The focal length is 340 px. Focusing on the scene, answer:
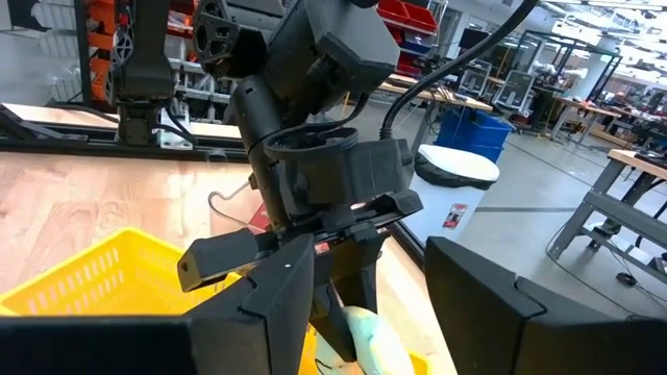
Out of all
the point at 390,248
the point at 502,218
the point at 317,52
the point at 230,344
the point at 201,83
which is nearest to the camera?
the point at 230,344

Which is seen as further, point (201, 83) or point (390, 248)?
point (201, 83)

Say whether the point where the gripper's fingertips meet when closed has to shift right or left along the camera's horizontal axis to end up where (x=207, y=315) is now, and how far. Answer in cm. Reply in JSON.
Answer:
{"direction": "left", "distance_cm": 3.2}

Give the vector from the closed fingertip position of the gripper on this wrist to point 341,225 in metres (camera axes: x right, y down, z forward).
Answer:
(-0.006, 0.005, 0.106)

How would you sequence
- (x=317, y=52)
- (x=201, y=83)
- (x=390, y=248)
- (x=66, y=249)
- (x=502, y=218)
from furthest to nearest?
(x=502, y=218), (x=201, y=83), (x=390, y=248), (x=66, y=249), (x=317, y=52)

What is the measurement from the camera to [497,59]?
15.866ft

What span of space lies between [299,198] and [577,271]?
2733 mm

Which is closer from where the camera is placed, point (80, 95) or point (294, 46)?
point (294, 46)

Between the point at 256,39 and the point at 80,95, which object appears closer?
the point at 256,39

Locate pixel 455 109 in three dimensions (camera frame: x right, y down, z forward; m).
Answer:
(1.040, -0.681, 2.886)

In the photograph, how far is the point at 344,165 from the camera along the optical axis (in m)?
0.18

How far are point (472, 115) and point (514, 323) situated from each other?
3.15 metres

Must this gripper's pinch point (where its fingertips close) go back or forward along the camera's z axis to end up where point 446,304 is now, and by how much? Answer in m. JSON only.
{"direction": "back", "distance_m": 0.021}

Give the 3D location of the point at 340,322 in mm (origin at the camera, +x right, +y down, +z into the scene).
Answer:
(3, 83, 210)

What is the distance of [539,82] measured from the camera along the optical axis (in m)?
4.77

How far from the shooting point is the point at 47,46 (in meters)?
2.22

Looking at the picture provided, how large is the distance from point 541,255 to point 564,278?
22.5 cm

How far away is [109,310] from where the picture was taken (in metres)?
0.30

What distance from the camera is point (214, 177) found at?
1.794ft

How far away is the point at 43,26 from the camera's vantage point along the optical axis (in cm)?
212.6

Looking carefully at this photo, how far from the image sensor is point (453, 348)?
0.280 feet

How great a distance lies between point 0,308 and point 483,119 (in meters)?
3.26

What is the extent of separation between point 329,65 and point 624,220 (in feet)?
8.55

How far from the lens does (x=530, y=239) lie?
8.348 feet

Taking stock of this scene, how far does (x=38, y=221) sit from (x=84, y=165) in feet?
0.45

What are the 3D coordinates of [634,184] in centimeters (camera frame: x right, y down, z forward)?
(205.1, -3.0, 228.7)

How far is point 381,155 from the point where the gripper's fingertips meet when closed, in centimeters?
9.0
